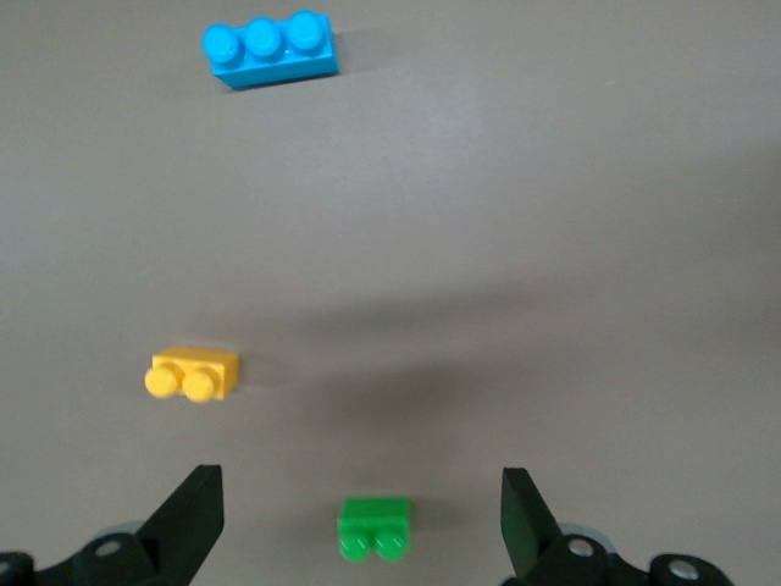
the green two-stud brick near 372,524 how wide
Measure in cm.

~4.5cm

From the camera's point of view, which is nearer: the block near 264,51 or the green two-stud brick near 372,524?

The block

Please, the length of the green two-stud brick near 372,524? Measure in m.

~0.064m

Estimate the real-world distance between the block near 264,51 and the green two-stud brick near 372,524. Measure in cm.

~40.4cm

